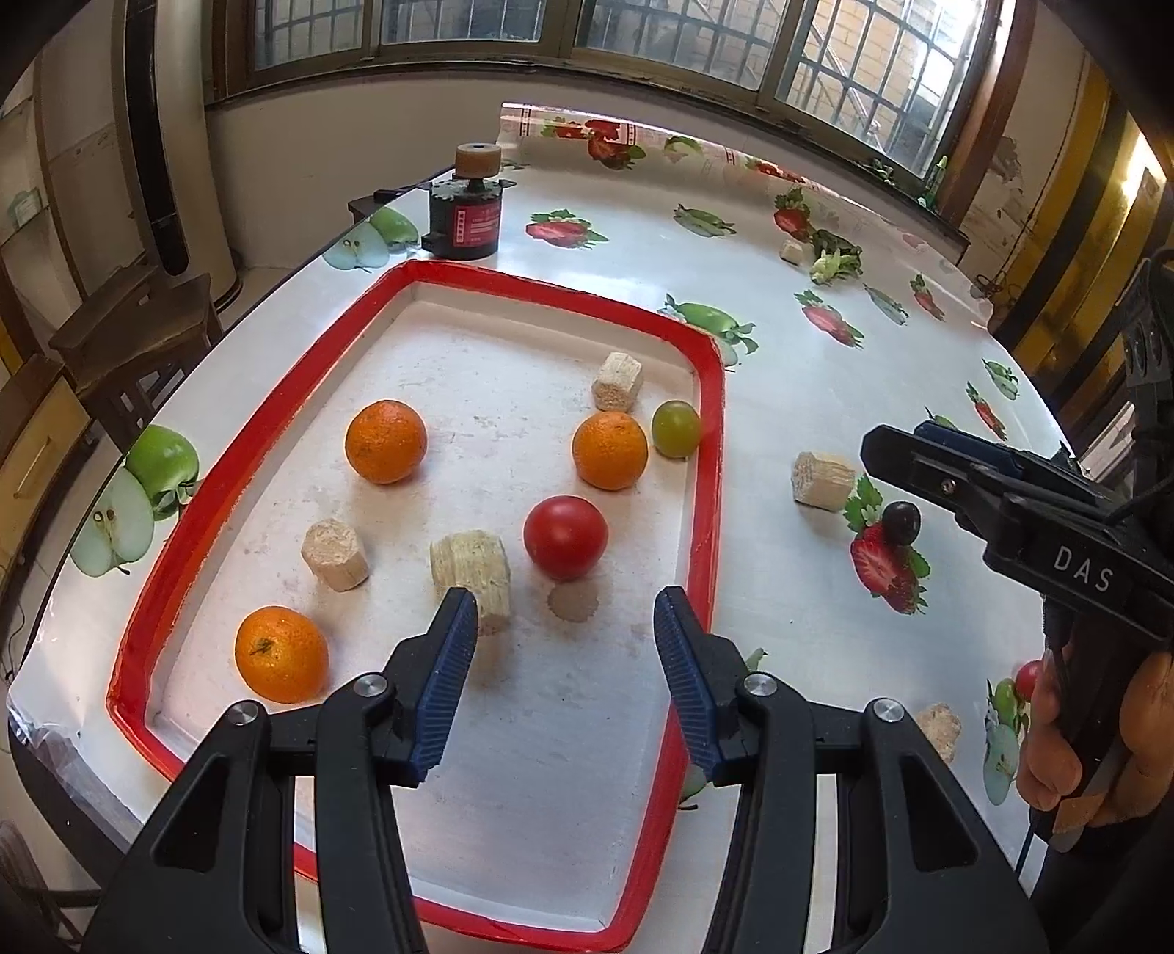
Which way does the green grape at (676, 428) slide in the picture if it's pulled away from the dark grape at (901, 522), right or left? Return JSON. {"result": "left"}
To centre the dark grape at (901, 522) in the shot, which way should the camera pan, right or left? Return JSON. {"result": "right"}
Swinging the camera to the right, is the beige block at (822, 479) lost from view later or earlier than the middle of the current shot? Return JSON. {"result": "later"}
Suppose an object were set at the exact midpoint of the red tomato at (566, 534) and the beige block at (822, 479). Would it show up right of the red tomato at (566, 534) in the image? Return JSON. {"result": "yes"}
